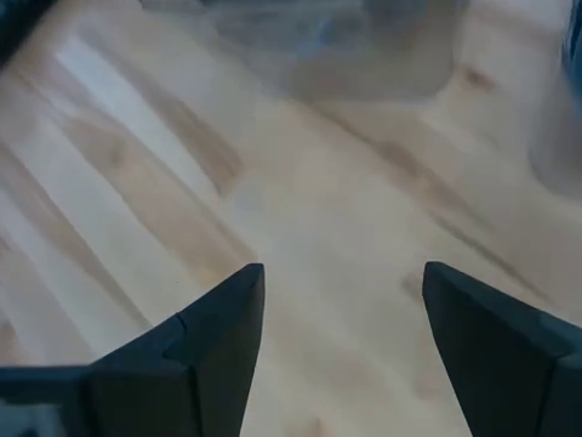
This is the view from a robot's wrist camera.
Say the depth of the point at (215, 46). [cm] Leave out the unit. -> 31.1
For the point at (74, 193) and the point at (511, 213), whose distance to the camera is larger? -> point at (74, 193)
Tell me the distance from the viewpoint to the point at (96, 347). [cm] Leave out the unit. -> 29.0
From this vantage point, how far off is the point at (121, 304) (cm)? Leave out the unit. -> 29.0
Depth of the point at (277, 20) from the viewer (cm)? Leave out the unit. -> 29.5
Distance of the point at (292, 202) from the lens (cm)? Leave out the unit. -> 25.9
Let me check the distance from the point at (96, 347) to the point at (121, 304). [cm] Leave out the unit. -> 3.6
